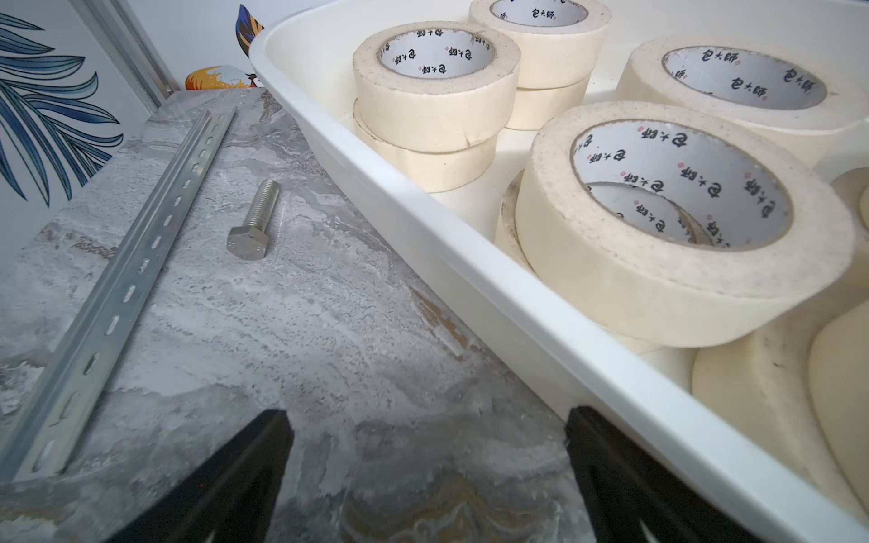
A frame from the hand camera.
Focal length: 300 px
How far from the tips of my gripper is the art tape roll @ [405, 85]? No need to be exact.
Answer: 6 inches
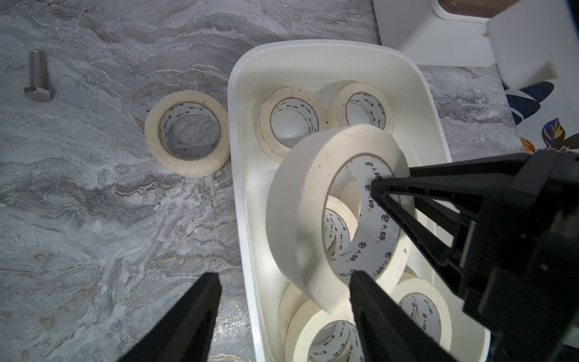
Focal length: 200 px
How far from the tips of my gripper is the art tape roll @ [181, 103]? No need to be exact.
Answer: 11 inches
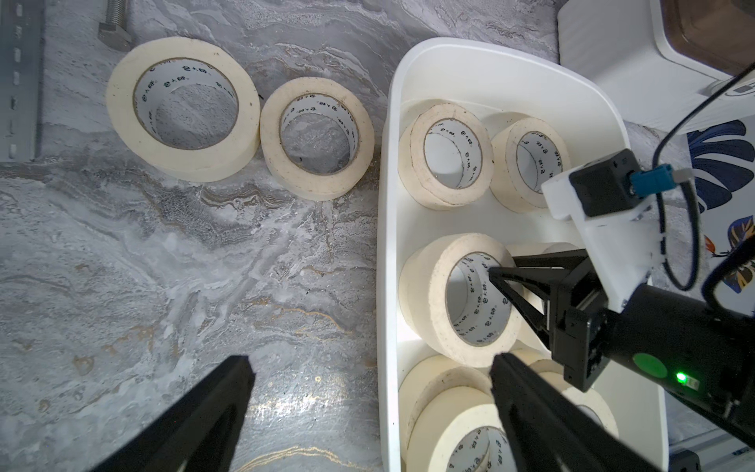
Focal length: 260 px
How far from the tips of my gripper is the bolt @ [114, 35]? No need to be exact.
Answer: 13 inches
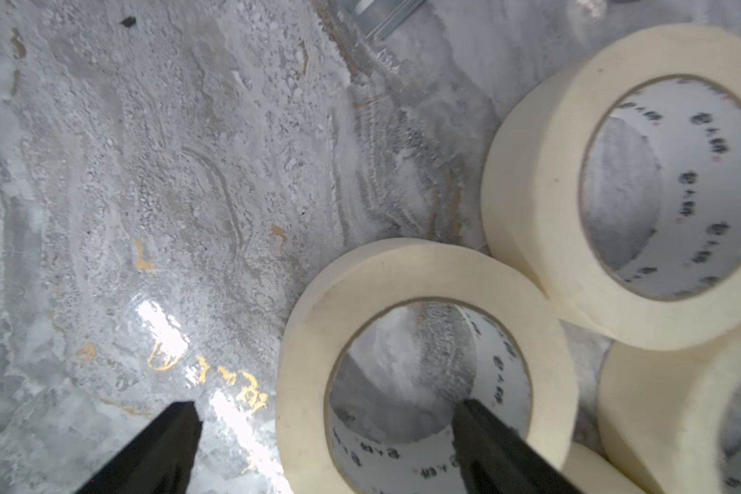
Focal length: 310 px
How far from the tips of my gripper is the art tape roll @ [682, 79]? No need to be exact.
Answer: 7 inches
